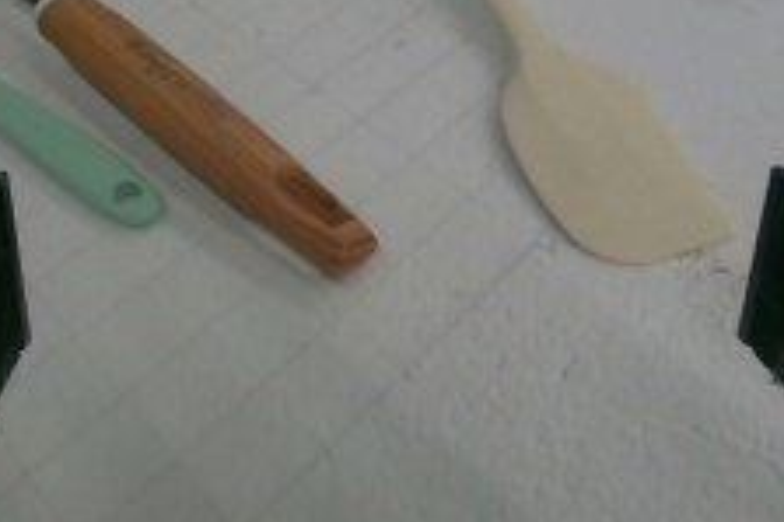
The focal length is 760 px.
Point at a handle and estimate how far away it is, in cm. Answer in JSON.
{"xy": [138, 75], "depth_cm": 20.2}
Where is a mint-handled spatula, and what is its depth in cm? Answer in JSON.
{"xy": [614, 176], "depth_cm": 19.3}
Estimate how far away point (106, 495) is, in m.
0.152
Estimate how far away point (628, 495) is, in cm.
14.5
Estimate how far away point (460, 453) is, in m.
0.152
